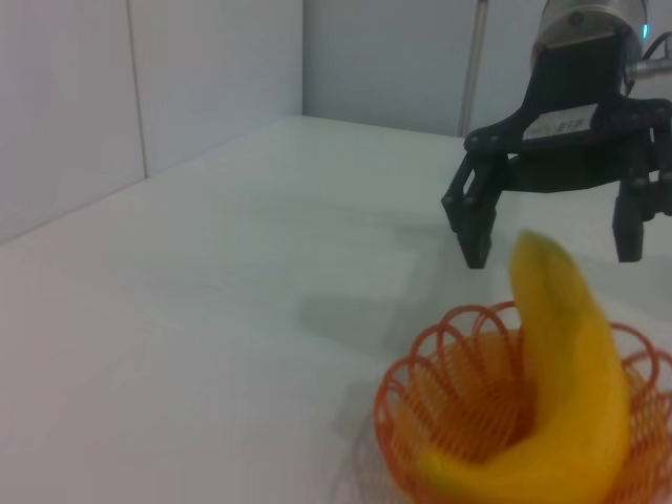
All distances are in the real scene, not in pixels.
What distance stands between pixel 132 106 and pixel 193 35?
113mm

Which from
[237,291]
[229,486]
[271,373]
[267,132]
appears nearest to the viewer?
[229,486]

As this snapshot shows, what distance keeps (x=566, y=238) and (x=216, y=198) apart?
1.037ft

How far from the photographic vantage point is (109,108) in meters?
0.578

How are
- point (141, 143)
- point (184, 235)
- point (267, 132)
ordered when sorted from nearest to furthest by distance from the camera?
point (184, 235) < point (141, 143) < point (267, 132)

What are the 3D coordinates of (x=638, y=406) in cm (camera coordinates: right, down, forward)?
(14.3, 7.0, 29.8)

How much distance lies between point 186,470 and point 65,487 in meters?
0.052

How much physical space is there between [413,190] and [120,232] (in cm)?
28.4

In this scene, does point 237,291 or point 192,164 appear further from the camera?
point 192,164

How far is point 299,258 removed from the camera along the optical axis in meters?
0.496

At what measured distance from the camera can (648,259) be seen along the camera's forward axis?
51.0cm

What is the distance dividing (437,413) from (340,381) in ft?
0.231

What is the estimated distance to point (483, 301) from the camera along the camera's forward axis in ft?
1.455

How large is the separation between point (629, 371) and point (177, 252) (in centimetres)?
32.9

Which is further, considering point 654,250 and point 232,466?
point 654,250

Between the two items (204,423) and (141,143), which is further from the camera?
(141,143)

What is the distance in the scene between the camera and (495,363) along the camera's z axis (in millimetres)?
336

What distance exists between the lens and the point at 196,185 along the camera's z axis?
2.095ft

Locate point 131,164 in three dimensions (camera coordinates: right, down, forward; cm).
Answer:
(-19.0, -8.8, 62.1)

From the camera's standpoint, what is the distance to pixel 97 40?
1.800 ft

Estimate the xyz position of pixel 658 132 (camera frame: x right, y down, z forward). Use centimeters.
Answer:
(15.8, -5.8, 30.9)

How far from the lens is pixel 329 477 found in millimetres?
295

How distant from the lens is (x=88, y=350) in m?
0.381
